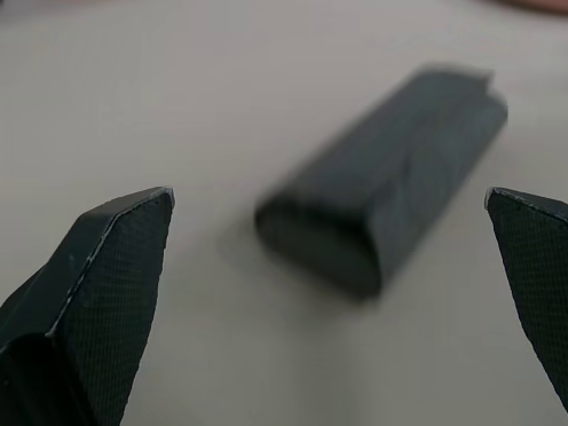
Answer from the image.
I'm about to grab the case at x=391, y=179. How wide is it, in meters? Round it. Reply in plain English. A grasp on the case at x=391, y=179 requires a jaw opening of about 0.06 meters.
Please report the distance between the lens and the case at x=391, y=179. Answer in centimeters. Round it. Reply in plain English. The case at x=391, y=179 appears at a camera distance of 18 centimeters.
